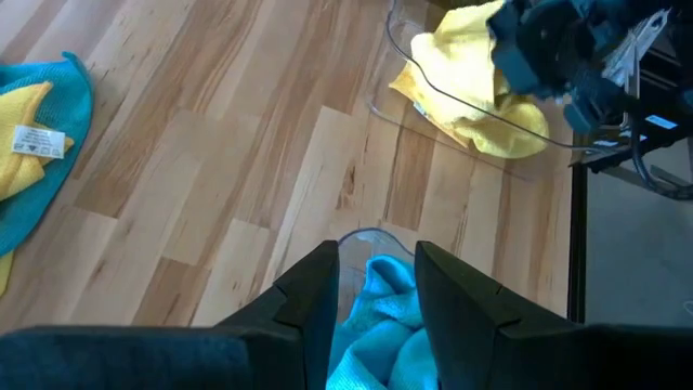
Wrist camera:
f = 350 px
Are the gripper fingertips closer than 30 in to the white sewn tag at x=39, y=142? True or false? True.
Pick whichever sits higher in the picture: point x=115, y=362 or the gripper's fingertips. The gripper's fingertips.
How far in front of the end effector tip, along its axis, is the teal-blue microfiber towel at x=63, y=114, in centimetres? 21 cm.
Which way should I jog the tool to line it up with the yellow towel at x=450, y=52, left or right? Right.
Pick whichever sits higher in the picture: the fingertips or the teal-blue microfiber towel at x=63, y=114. The teal-blue microfiber towel at x=63, y=114.
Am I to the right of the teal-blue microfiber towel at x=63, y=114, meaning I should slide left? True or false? True.
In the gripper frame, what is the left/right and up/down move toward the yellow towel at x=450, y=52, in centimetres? 9 cm to the right / 7 cm up.
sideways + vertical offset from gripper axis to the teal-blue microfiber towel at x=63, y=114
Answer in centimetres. 26 cm to the left / 2 cm up.
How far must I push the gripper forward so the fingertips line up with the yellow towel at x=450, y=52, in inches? 11 in.
